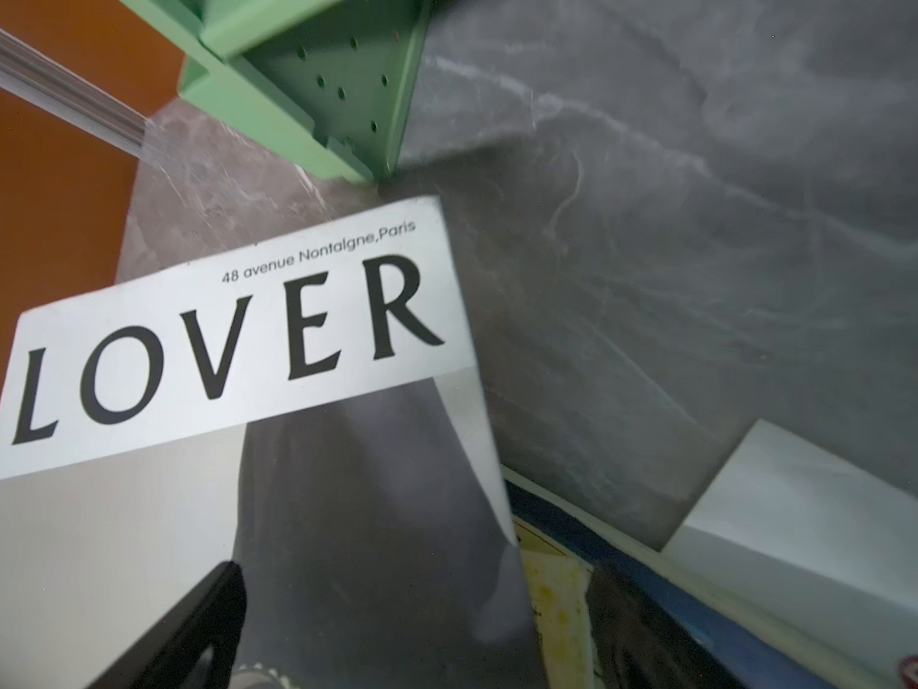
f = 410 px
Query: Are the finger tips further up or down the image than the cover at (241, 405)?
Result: down
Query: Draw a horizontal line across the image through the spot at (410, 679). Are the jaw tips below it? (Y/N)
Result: N
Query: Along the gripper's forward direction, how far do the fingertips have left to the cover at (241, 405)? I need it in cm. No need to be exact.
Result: 4
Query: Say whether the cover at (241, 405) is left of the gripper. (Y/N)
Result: Y
